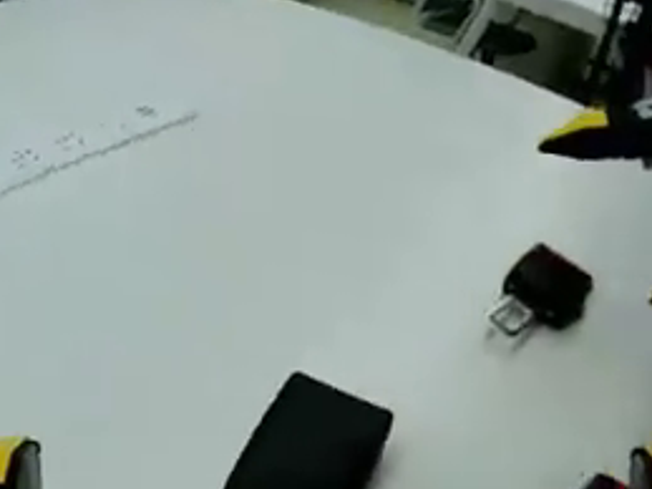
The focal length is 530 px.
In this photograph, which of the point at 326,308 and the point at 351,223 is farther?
the point at 351,223

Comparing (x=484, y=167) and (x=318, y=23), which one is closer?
(x=484, y=167)

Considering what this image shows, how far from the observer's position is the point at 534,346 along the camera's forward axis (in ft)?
0.98

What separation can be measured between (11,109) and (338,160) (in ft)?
1.06

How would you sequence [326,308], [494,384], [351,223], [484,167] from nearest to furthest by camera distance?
[494,384]
[326,308]
[351,223]
[484,167]

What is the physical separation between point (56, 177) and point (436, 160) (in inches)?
12.58

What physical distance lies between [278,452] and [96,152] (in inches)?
12.06

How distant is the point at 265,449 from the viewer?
19.9 cm

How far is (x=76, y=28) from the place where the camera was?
0.65 m

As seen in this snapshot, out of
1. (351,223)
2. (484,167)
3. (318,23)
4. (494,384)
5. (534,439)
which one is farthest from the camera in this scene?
(318,23)

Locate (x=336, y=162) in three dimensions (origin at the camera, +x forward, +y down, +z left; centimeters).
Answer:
(43.7, -6.7, -0.8)

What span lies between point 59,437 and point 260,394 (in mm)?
100

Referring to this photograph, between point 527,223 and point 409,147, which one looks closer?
point 527,223

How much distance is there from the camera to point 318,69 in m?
0.61

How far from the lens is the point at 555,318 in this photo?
1.014 feet

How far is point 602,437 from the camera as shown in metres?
0.25

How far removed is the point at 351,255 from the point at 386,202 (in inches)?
2.84

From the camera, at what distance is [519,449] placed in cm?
24.0

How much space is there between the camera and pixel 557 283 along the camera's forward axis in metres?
0.31

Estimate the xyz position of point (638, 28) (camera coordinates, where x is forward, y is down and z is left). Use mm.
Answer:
(726, -347, -522)

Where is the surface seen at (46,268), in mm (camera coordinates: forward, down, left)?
(294, 17, 170)

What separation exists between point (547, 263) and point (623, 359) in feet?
0.26

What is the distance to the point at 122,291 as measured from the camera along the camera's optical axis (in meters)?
0.29
